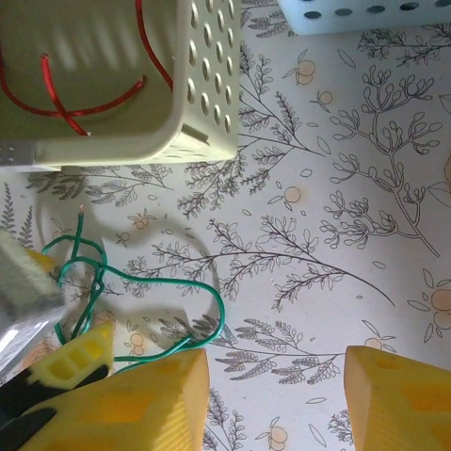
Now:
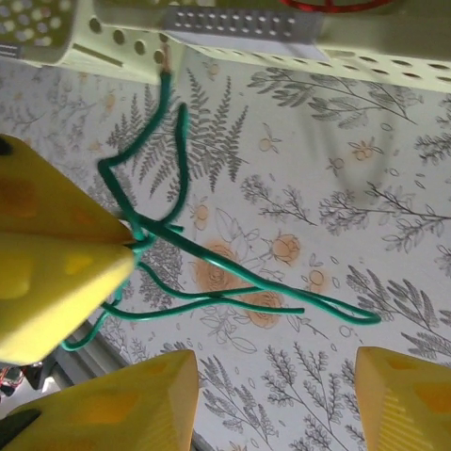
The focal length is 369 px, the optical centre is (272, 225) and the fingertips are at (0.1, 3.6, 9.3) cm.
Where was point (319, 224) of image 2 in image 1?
[124, 292]
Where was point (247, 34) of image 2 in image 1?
out of view
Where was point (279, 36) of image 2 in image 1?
[4, 161]
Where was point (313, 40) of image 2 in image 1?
[33, 161]
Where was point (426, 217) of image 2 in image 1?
[202, 260]
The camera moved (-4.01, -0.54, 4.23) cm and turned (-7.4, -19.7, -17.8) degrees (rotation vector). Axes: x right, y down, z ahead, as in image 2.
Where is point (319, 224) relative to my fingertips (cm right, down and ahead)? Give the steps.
Match in image 1: (124, 292)
Lens distortion: small
With the camera's turn undone = (124, 292) rotated by (7.4, 19.7, 17.8) degrees = (252, 215)
Parallax in x = 252 - 319 = -67 px
Pixels from centre = 252 - 272 = -20 px
Depth = (focal length × move right - pixels from centre × move ahead) / parallax = (369 × (-4.01) - (-20) × 4.23) / (-67) = (-1479.69 - (-84.6)) / (-67) = -1395.09 / (-67) = 20.8 cm
Right of the camera = (x - centre x) × depth / focal length = (319 - 272) × 20.8 / 369 = 2.6 cm
Down from the camera = (y - centre y) × depth / focal length = (224 - 225) × 20.8 / 369 = -0.1 cm
From the fingertips = (right, down, depth) - fingertips = (2.6, -0.1, 20.8) - (0.1, 3.6, 9.3) = (2.5, -3.7, 11.5) cm
Would the fingertips close on that exact spot? no
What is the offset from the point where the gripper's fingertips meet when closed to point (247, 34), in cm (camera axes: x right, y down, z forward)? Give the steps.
Match in image 1: out of view, so can't triangulate
Depth by eye ≈ 13.1 cm
Right of the camera = (x - centre x) × depth / focal length = (247 - 272) × 13.1 / 369 = -0.9 cm
Down from the camera = (y - centre y) × depth / focal length = (34 - 225) × 13.1 / 369 = -6.8 cm
From the fingertips = (right, down, depth) - fingertips = (-0.9, -6.8, 13.1) - (0.1, 3.6, 9.3) = (-1.0, -10.4, 3.8) cm
Would the fingertips close on that exact spot? no
